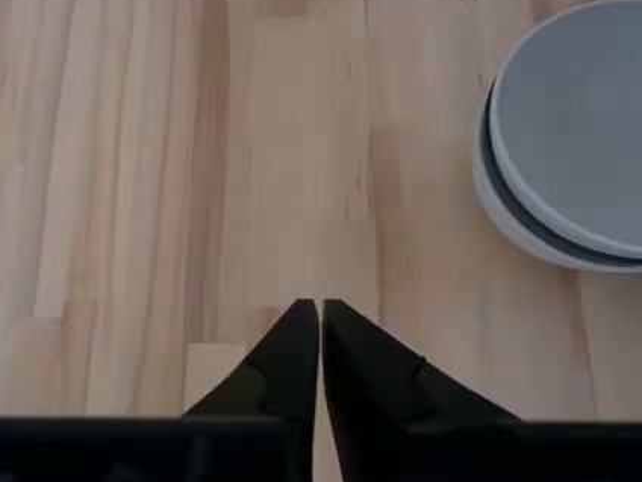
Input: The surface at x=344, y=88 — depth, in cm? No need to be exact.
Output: I'd estimate 39 cm.
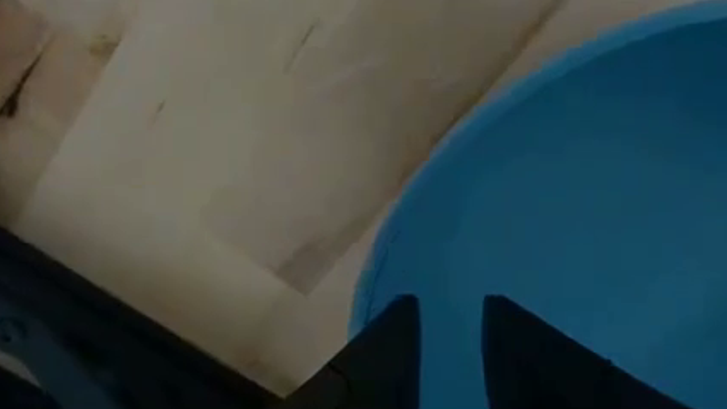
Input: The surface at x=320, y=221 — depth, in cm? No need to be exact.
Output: I'd estimate 18 cm.
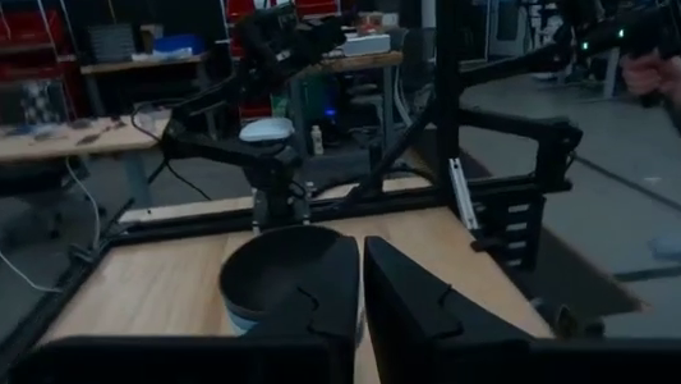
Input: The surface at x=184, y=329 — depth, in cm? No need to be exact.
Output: I'd estimate 61 cm.
